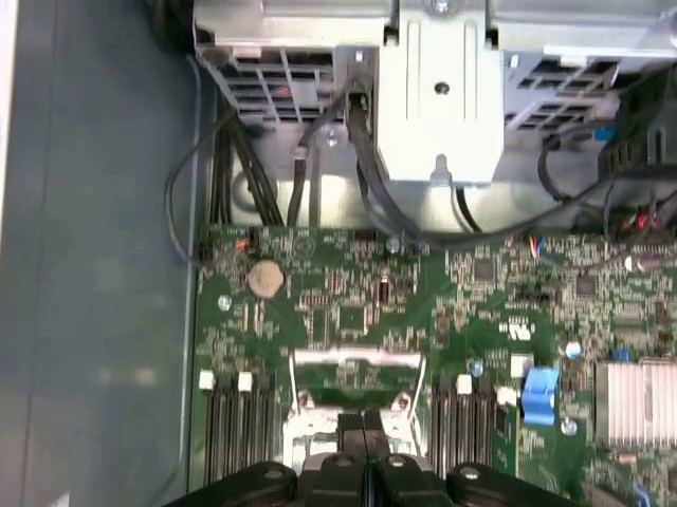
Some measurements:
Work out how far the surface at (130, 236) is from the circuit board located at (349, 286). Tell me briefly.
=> Somewhere around 11.6 centimeters.
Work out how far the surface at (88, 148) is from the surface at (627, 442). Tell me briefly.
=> Somewhere around 29.0 centimeters.
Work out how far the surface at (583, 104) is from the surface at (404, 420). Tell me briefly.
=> Somewhere around 18.9 centimeters.
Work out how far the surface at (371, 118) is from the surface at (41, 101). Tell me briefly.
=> Somewhere around 11.3 centimeters.
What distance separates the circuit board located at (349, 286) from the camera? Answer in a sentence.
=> It's roughly 23.8 centimeters from the lens.
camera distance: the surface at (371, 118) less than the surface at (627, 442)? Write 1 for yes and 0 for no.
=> 1
